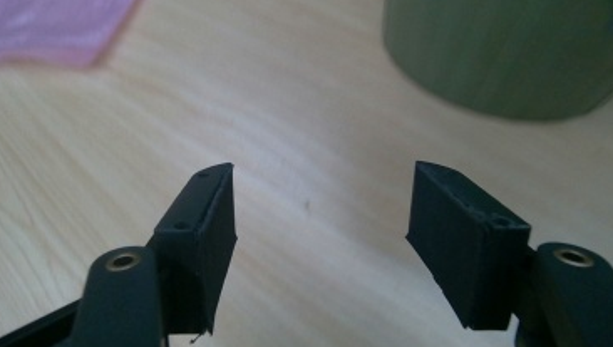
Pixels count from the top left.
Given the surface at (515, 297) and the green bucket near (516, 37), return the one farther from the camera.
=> the green bucket near (516, 37)
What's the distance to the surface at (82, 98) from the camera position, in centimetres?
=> 23.8 centimetres
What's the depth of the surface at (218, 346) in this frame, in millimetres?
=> 157 millimetres
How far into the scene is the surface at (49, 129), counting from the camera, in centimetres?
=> 22.3 centimetres
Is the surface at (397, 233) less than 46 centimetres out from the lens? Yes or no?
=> yes
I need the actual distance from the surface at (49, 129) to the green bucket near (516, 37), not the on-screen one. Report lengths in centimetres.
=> 27.3 centimetres
